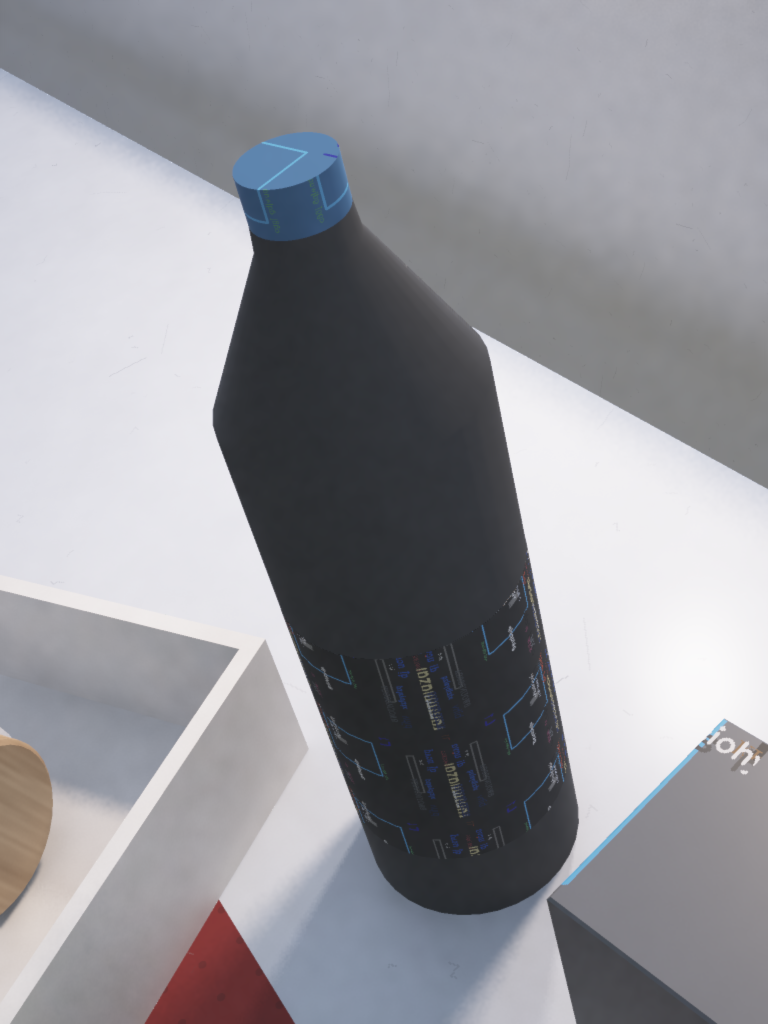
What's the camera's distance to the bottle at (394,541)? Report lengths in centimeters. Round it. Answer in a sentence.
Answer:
The photo places the bottle at (394,541) at a depth of 42 cm.
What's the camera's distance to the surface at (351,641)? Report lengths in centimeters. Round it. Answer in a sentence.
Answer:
The photo places the surface at (351,641) at a depth of 45 cm.
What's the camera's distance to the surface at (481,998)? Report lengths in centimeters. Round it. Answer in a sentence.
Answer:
The photo places the surface at (481,998) at a depth of 53 cm.
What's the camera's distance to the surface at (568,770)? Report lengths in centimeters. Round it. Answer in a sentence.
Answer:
The photo places the surface at (568,770) at a depth of 55 cm.
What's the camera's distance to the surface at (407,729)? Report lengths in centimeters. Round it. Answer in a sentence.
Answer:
The photo places the surface at (407,729) at a depth of 48 cm.
